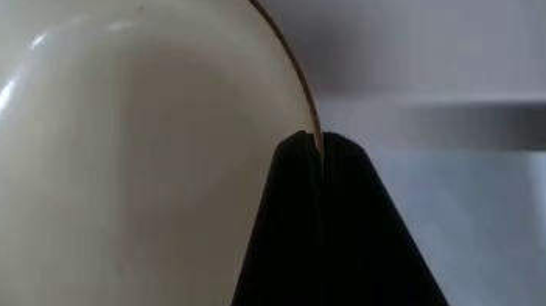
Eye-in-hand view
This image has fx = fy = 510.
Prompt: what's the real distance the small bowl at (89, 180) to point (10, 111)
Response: 1.6 in

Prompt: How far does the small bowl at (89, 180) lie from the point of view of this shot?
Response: 7.6 in

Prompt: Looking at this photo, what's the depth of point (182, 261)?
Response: 7.3 in

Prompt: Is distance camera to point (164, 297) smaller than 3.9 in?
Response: Nope

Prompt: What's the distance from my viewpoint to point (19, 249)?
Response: 7.5 in

